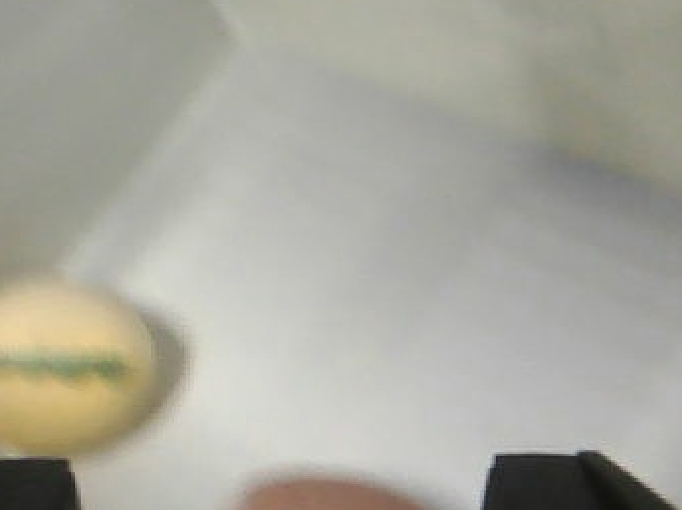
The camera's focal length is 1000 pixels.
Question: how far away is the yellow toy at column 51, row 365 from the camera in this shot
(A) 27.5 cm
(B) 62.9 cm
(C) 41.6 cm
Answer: C

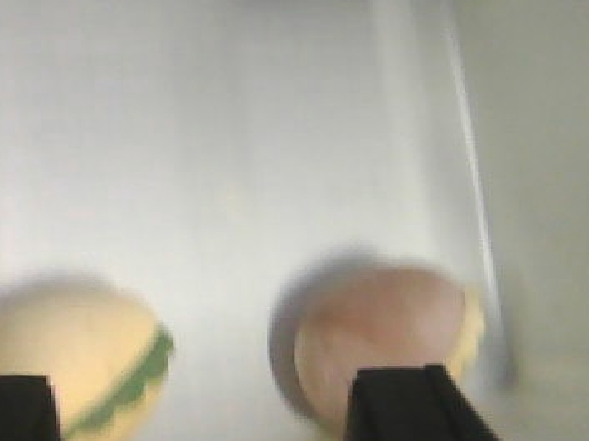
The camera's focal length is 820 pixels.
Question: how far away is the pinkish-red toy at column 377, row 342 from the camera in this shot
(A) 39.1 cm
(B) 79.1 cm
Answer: A

